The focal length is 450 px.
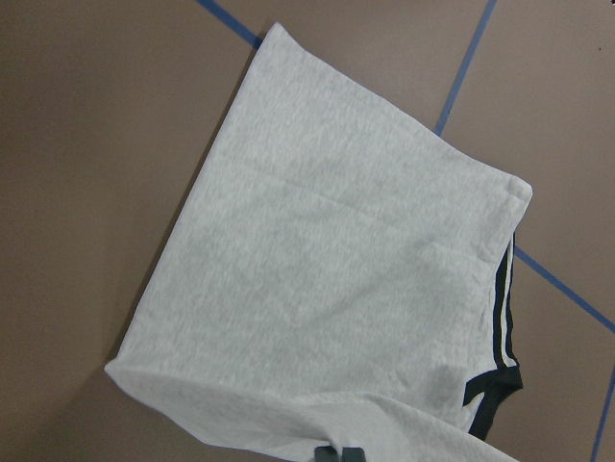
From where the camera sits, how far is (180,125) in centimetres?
34.9

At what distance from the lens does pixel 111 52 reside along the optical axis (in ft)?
1.072

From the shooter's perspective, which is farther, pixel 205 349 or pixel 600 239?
pixel 600 239

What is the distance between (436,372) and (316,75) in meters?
0.308

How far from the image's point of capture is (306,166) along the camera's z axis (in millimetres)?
392

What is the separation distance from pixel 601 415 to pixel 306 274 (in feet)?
1.532

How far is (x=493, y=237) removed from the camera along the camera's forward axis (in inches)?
18.77

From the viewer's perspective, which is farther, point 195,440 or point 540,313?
point 540,313

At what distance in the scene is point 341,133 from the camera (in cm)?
40.8

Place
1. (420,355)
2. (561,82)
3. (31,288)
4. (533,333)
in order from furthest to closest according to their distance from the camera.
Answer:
(561,82) → (533,333) → (420,355) → (31,288)

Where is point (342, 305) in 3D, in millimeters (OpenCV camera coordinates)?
(31, 65, 401)

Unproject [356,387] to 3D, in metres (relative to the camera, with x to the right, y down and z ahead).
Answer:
(0.043, 0.138, 0.403)

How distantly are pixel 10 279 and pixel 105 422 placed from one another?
0.385ft

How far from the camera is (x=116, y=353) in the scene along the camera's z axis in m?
0.320

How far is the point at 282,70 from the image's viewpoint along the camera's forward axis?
1.270ft

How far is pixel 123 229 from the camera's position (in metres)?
0.327

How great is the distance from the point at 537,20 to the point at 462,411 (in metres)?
0.468

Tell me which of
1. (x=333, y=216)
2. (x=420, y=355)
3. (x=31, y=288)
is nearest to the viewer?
(x=31, y=288)

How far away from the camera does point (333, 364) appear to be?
394mm

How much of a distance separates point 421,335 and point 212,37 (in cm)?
33.0

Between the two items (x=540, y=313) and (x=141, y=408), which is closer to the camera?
(x=141, y=408)

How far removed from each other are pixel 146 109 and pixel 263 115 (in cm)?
9.4

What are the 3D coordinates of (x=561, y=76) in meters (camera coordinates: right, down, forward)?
(0.320, -0.198, 0.562)
